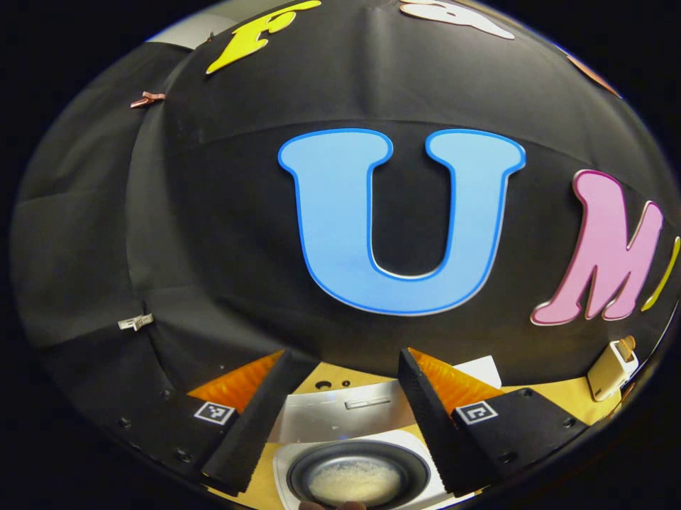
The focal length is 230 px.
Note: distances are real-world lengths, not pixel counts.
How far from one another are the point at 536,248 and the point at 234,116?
0.554 metres

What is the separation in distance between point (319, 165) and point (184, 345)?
24.67 inches

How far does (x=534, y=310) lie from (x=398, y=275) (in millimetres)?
251

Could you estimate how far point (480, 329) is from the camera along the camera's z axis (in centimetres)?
31.1

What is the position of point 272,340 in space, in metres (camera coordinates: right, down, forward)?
(-0.181, 0.253, 0.538)

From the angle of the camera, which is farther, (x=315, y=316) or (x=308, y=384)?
(x=308, y=384)

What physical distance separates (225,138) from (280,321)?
44.6cm

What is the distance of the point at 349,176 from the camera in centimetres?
28.6

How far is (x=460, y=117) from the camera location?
20.8 cm

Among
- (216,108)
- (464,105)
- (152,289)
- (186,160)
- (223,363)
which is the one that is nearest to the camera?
(464,105)

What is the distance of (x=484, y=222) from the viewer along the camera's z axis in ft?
0.804

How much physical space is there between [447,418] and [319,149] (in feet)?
1.116

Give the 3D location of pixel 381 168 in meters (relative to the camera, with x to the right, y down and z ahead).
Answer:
(0.052, -0.127, 0.271)

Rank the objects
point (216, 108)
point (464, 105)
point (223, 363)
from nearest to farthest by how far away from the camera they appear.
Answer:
point (464, 105), point (216, 108), point (223, 363)

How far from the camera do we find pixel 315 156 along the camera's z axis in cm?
29.1

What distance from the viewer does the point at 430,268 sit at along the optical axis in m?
0.297

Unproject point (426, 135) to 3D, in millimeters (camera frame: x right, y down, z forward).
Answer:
(107, -172, 235)

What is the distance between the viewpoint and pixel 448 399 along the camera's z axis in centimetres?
7.9

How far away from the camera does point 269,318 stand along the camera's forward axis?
1.569ft

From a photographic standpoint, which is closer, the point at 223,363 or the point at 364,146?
the point at 364,146

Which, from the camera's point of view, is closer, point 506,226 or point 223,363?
point 506,226

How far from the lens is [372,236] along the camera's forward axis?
307 millimetres

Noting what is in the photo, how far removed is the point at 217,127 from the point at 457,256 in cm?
49.6
